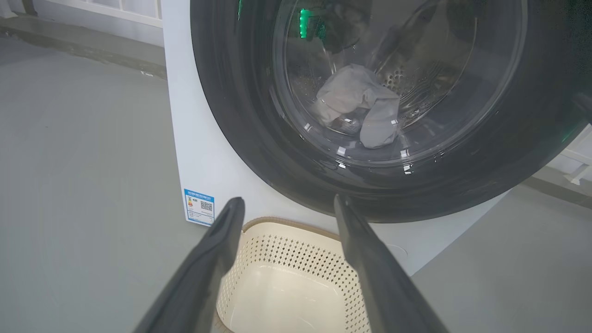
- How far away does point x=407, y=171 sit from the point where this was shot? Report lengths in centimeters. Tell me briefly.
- Measured from the camera, point x=407, y=171 is 34.0cm away.
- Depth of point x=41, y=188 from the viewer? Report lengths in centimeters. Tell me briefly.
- In this image, the depth of point x=41, y=188 is roughly 51.3cm.
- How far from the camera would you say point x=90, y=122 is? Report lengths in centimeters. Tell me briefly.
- From the lens, point x=90, y=122 is about 68.9cm away.
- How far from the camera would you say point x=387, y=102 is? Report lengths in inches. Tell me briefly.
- Point x=387, y=102 appears at a camera distance of 14.3in.
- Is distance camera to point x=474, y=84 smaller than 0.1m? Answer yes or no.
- No.
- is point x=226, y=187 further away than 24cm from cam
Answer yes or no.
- Yes.
